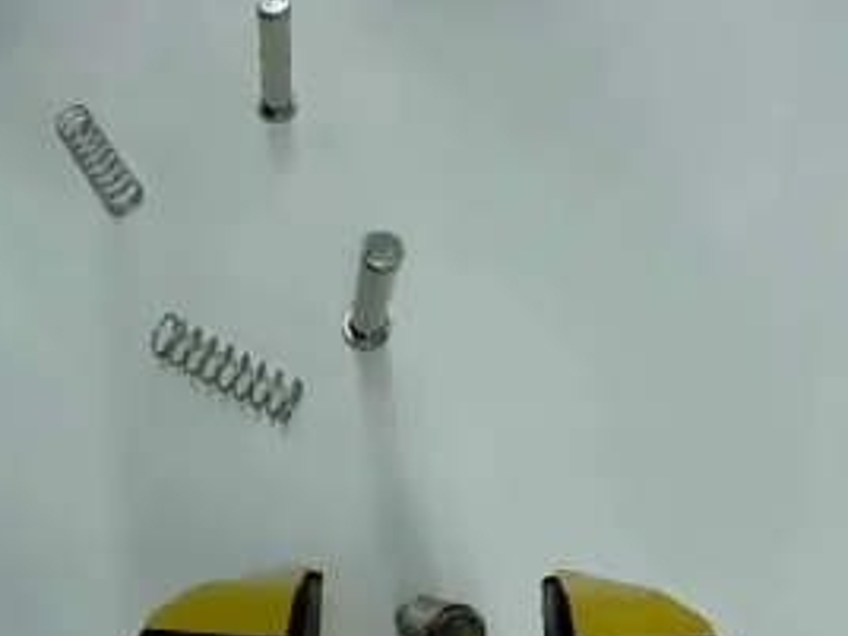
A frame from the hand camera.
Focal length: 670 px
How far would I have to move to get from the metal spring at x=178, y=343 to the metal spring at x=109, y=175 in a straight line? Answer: Approx. 8.0cm.
